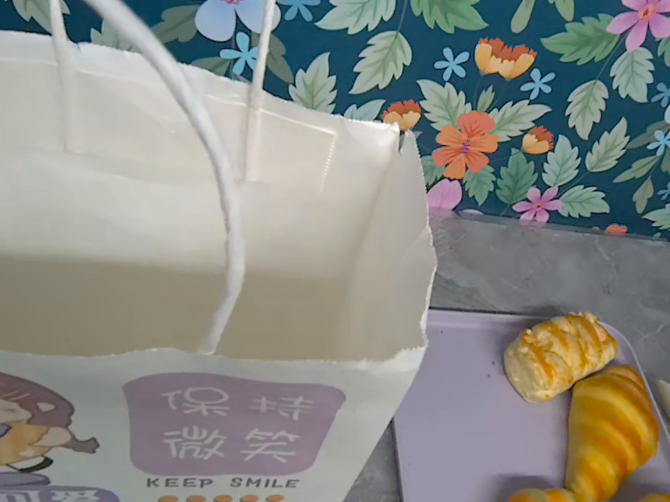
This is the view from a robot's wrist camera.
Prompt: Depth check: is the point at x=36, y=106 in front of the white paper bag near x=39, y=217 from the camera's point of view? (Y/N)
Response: Y

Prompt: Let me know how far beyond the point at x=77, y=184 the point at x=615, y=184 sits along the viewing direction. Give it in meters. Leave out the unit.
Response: 0.366

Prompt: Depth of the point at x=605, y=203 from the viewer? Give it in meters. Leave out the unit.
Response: 0.688

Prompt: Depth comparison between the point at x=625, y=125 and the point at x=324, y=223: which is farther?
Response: point at x=625, y=125

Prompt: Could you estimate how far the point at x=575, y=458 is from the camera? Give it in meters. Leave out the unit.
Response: 0.470

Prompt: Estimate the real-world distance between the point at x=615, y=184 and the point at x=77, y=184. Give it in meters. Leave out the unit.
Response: 0.587

